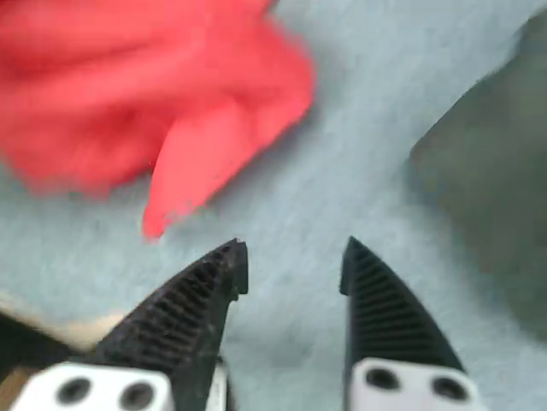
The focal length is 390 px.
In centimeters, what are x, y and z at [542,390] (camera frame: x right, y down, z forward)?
(20.9, 14.5, 29.4)

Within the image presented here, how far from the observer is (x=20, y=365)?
272mm

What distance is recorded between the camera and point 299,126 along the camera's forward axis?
0.223m

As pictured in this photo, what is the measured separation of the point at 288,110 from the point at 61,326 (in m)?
0.209

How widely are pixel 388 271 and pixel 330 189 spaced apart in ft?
0.418

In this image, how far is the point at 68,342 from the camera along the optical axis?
0.269 metres

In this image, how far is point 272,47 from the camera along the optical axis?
202 mm

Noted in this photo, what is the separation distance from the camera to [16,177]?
229 mm

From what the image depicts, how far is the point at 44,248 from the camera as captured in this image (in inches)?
9.63

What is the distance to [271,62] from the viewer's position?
202mm

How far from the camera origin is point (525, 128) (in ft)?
0.677

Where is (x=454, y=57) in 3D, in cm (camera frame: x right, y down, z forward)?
(10.1, -7.9, 21.4)

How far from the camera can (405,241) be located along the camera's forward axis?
249 mm

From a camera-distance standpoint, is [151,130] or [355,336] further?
[151,130]

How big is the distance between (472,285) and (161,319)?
0.234 metres

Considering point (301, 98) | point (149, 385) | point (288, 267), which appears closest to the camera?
point (149, 385)

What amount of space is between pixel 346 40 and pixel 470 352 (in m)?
0.231

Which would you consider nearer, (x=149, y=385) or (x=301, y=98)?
(x=149, y=385)

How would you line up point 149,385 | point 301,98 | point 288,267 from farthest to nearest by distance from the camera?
1. point 288,267
2. point 301,98
3. point 149,385

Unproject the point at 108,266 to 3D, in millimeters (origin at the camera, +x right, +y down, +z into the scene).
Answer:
(-103, 41, 251)

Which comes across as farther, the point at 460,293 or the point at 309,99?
the point at 460,293

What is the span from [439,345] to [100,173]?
18.9 cm

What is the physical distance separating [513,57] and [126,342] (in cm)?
23.5
